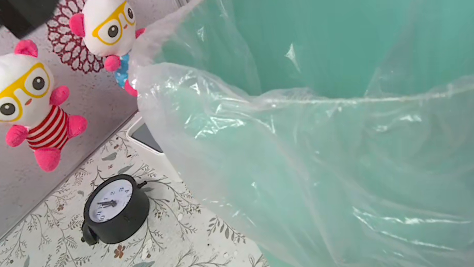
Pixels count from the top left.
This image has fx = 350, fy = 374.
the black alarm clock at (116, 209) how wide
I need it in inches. 3.9 in
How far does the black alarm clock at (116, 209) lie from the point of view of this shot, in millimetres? 495 mm
